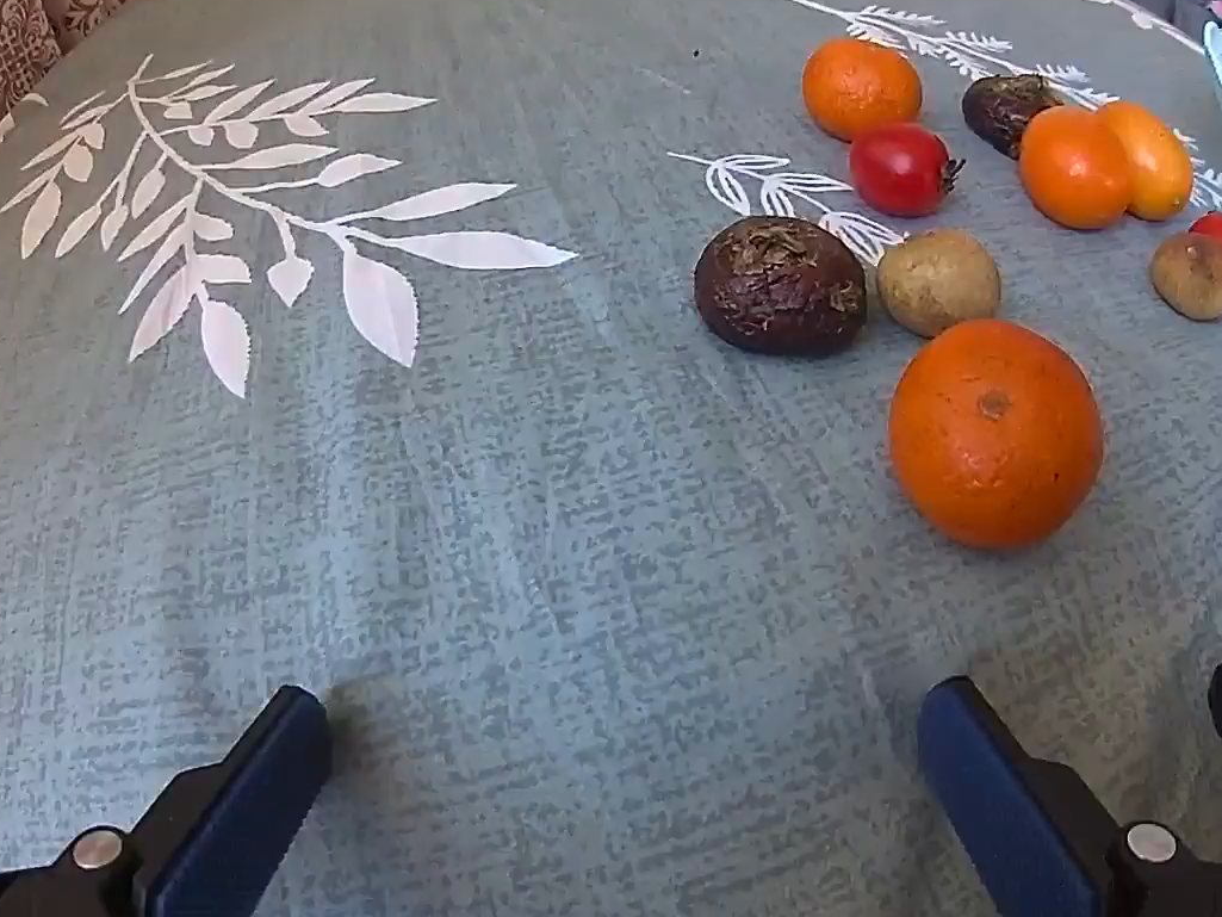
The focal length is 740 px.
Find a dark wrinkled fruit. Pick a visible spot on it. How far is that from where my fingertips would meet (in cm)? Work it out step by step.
Where the fingertips would meet: pixel (621, 676), depth ≈ 13.1 cm
Dark wrinkled fruit: pixel (780, 285), depth ≈ 14.4 cm
Ahead = object depth - fingertip depth = 14.4 - 13.1 = 1.3 cm
Right of the fingertips ≈ 3.2 cm
Down from the fingertips ≈ -7.5 cm
Straight-line distance = √(ahead² + right² + down²) = √(1.3² + 3.2² + (-7.5)²) = 8.3 cm
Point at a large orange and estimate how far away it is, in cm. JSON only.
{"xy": [991, 414], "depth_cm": 10.5}
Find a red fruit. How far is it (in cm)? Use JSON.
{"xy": [899, 166], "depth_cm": 17.5}
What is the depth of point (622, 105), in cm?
23.0
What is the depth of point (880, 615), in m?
0.118
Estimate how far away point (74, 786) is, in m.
0.099
